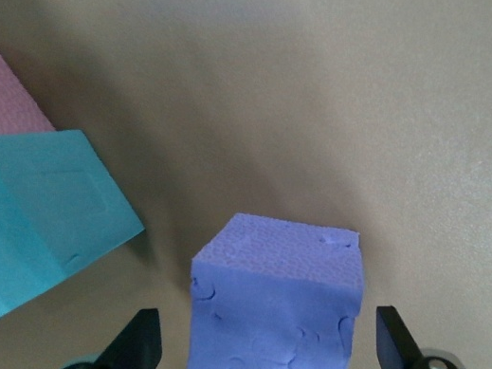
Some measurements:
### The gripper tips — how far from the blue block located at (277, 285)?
4.6 centimeters

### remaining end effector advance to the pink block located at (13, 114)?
1.5 centimeters

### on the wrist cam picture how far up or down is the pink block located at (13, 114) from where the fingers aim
8.9 centimeters up

